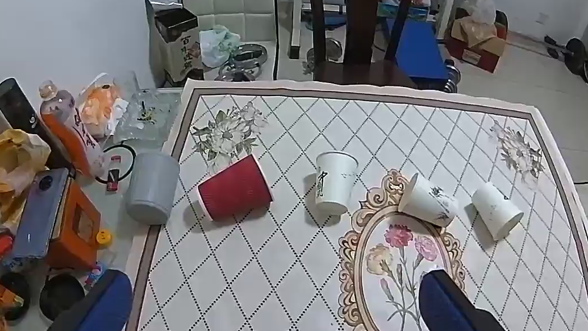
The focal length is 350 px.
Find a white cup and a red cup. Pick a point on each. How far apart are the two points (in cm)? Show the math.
White cup: pixel (335, 167), depth ≈ 55.1 cm
Red cup: pixel (234, 190), depth ≈ 52.8 cm
Offset across the image ≈ 16.1 cm
Depth offset = 55.1 - 52.8 = 2.3 cm
Straight-line distance = √(offset across the image² + depth offset²) = √(16.1² + 2.3²) = 16.3 cm
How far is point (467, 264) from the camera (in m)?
0.50
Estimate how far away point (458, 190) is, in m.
0.59
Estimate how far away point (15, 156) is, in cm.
46.5
